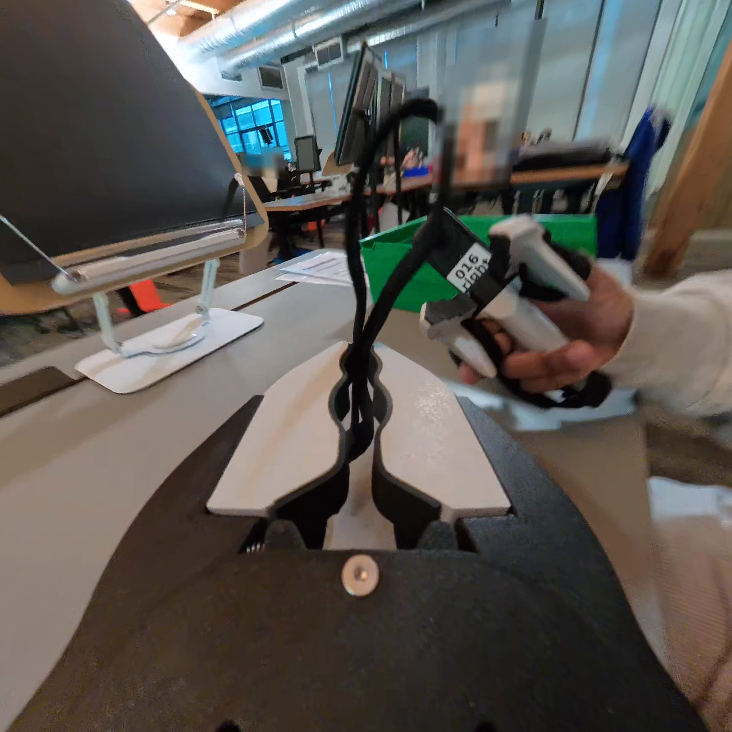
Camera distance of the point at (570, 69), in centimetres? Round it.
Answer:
Looks like 478 cm.
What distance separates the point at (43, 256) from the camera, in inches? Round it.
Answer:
Maybe 11 in.
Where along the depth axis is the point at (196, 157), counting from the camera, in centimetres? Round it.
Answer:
Its depth is about 40 cm.
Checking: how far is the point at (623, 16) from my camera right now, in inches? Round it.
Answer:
About 169 in.
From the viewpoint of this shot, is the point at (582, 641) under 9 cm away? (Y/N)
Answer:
Y
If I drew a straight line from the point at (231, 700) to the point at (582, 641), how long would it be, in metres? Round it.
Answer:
Just about 0.05 m.
